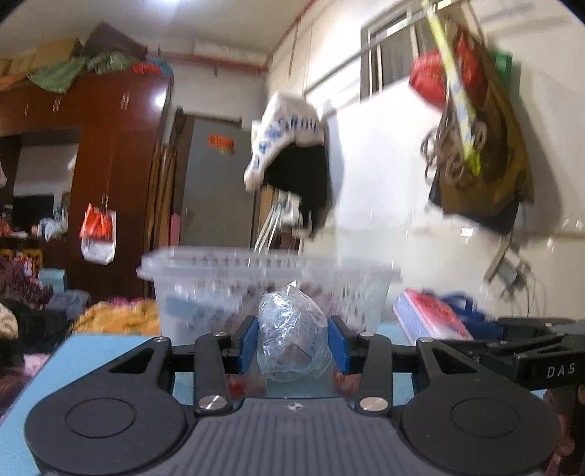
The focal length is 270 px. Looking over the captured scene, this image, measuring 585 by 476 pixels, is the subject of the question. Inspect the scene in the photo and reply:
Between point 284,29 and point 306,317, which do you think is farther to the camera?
point 284,29

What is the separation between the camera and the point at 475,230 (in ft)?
2.266

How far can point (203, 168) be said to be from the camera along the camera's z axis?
2547mm

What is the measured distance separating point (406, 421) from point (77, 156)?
2.733m

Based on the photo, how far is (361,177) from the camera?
123.0 cm

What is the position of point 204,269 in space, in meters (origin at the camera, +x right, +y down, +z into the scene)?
(-0.074, 0.008, 0.222)

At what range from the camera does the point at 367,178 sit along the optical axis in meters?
1.187

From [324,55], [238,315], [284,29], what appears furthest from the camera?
[284,29]

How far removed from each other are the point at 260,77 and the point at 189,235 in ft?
6.864

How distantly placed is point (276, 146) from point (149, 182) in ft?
4.757

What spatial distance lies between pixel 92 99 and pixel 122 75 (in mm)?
359

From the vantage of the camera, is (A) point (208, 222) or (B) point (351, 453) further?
(A) point (208, 222)

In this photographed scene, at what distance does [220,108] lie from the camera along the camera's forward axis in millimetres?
2666

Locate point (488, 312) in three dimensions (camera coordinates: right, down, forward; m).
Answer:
(0.568, 0.151, 0.632)

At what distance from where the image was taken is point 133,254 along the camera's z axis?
2081 millimetres

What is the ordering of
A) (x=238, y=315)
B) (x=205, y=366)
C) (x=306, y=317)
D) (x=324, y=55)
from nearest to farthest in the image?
(x=205, y=366), (x=306, y=317), (x=238, y=315), (x=324, y=55)

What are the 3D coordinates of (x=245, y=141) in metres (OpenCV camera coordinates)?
(-0.501, -1.255, 2.687)

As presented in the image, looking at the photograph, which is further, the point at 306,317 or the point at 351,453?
the point at 306,317

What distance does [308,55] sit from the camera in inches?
68.50

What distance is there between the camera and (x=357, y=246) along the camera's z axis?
125.2 cm

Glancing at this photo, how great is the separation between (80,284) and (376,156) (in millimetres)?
2448

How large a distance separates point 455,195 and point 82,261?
8.458 feet

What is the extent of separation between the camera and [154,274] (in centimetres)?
21.2
